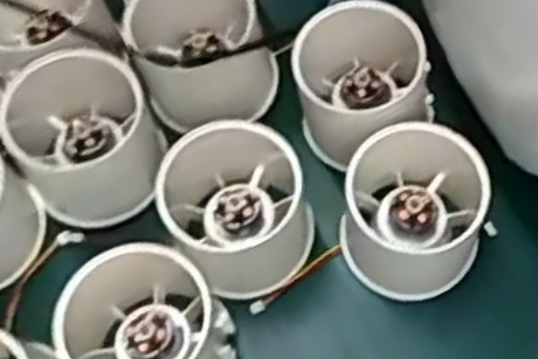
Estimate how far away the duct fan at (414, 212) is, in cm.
34.0
